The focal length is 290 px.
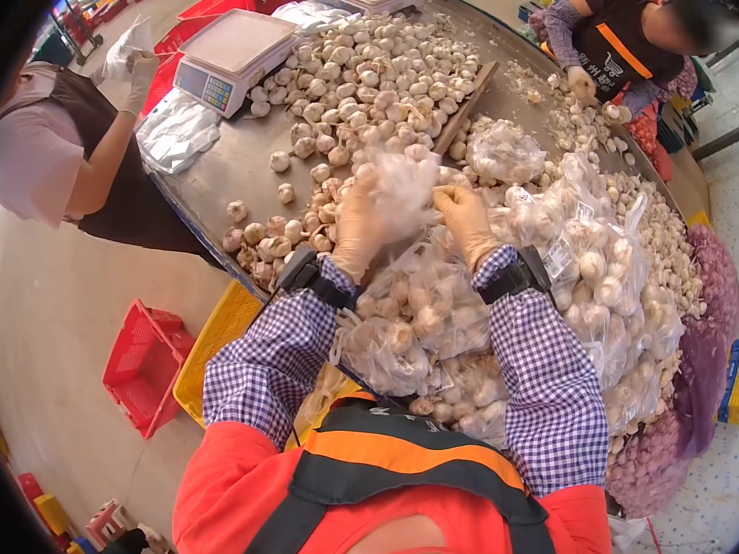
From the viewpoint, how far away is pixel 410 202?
1.317 feet

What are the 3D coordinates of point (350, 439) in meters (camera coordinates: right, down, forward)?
(-0.022, 0.160, 0.247)

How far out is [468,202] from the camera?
36.2 cm

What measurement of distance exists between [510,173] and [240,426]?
66.0 cm

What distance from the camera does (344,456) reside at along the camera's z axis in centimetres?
22.7

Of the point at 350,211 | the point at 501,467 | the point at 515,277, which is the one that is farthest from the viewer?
the point at 350,211

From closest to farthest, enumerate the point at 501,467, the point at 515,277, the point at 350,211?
the point at 501,467 < the point at 515,277 < the point at 350,211

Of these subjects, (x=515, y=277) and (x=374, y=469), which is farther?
(x=515, y=277)

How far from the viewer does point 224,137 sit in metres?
0.617

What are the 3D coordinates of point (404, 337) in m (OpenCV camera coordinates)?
(0.054, 0.096, 0.440)

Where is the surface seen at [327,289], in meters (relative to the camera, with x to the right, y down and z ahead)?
(-0.056, 0.017, 0.379)

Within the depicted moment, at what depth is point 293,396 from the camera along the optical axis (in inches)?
13.63

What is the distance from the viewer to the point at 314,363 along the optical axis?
1.287 feet

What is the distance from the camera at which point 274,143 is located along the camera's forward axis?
0.612 metres

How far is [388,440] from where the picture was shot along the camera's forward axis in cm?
25.3

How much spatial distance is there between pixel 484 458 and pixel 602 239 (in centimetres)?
37.9

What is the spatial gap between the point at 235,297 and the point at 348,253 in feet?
1.338

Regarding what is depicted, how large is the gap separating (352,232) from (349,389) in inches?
20.94

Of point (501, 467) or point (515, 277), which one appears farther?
point (515, 277)

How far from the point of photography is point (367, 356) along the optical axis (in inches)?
16.86

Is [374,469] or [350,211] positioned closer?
[374,469]

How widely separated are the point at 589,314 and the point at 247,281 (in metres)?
0.589

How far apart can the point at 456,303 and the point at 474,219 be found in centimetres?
15.4
